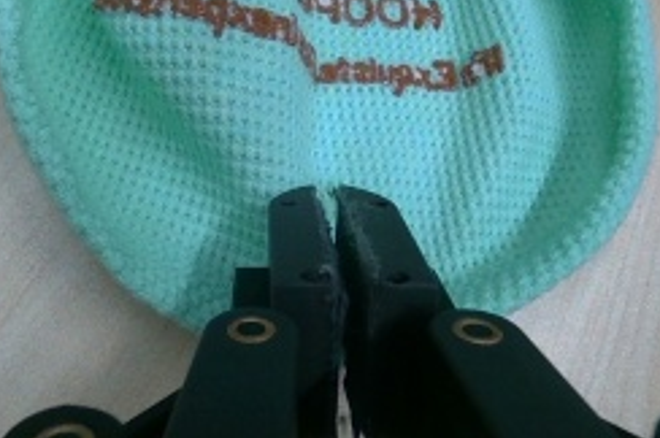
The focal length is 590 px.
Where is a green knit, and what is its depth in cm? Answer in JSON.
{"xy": [312, 25], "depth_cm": 11.2}
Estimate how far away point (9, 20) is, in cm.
9.8
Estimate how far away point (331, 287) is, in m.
0.074
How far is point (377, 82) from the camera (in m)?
0.110
